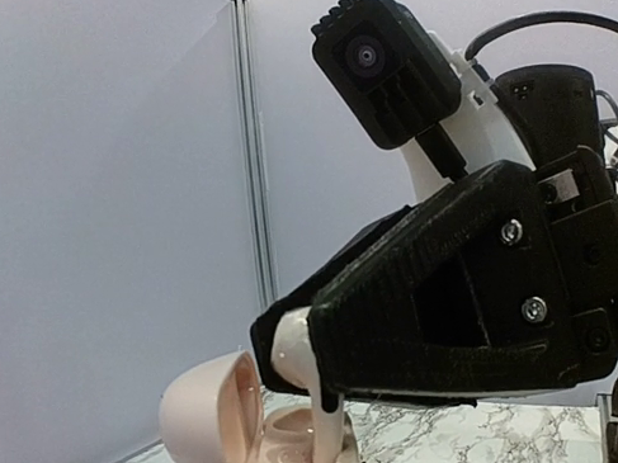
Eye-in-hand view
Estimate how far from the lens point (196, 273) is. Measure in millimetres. Around 841 mm.
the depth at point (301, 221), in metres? Depth: 0.961 m.
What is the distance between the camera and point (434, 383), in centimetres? I'd estimate 8.0 cm.
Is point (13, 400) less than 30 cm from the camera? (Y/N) N.
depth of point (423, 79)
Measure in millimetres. Maybe 132 mm.
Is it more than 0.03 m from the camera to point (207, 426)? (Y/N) Y.
